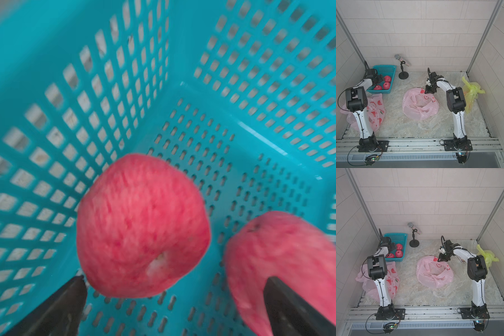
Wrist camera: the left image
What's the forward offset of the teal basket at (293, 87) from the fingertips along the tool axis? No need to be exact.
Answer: 10 centimeters
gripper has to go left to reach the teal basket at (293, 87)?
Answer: No
